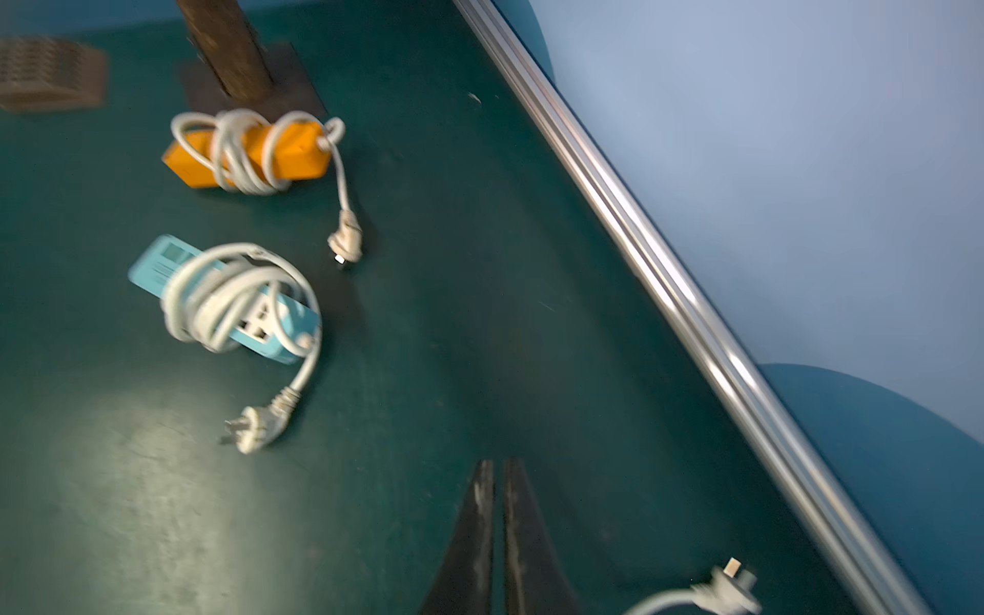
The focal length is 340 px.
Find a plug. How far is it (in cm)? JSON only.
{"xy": [254, 430], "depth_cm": 29.5}
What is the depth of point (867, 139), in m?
0.240
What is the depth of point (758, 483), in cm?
38.2
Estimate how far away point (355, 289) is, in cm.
38.9
